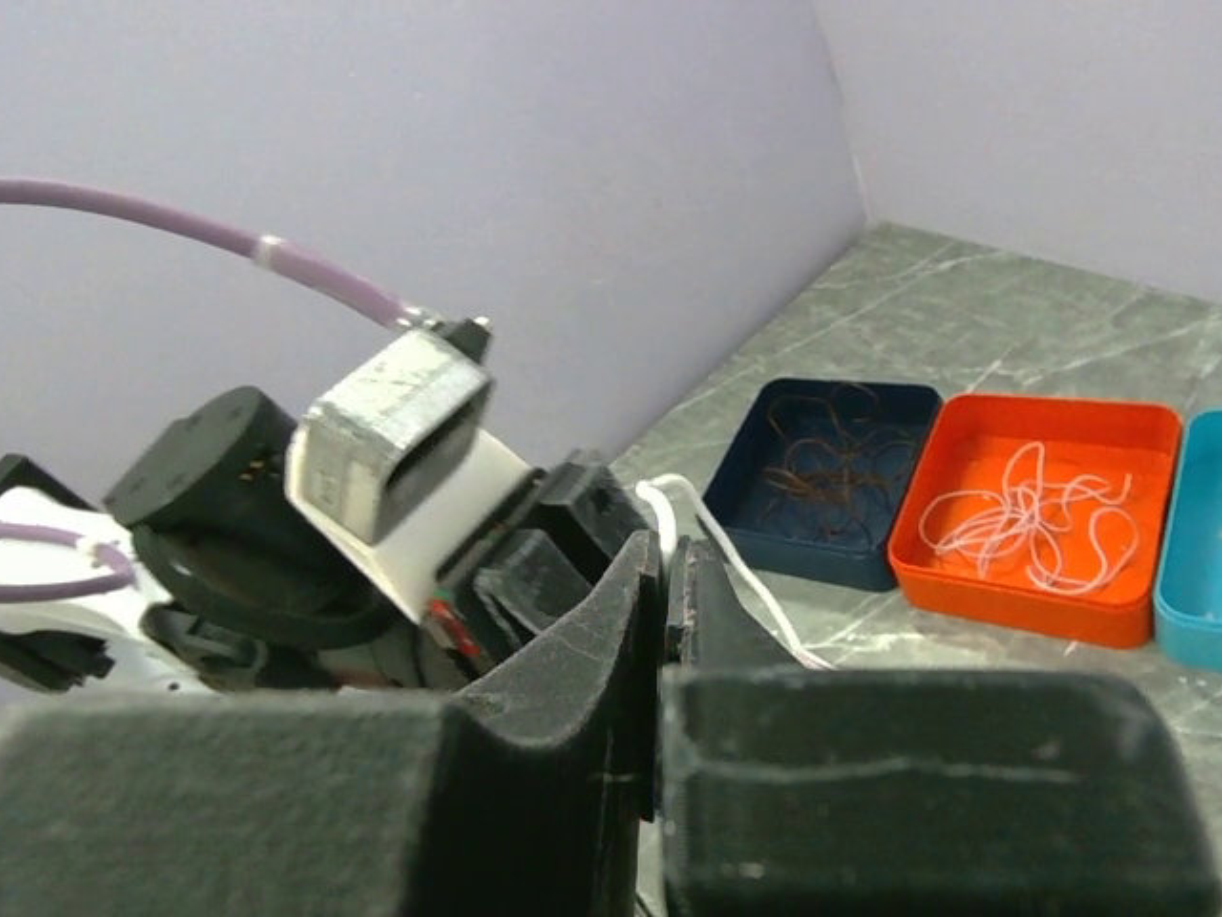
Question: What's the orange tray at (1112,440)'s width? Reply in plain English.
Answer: The physical width of the orange tray at (1112,440) comes out to 18.8 centimeters.

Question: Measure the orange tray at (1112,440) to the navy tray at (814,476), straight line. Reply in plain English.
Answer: The real-world distance between the orange tray at (1112,440) and the navy tray at (814,476) is approximately 25.9 centimeters.

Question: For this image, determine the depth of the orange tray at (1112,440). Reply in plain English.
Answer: The depth of the orange tray at (1112,440) is 67.9 centimeters.

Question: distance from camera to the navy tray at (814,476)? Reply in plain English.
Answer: Seen from the camera, the navy tray at (814,476) lies at a depth of 79.2 centimeters.

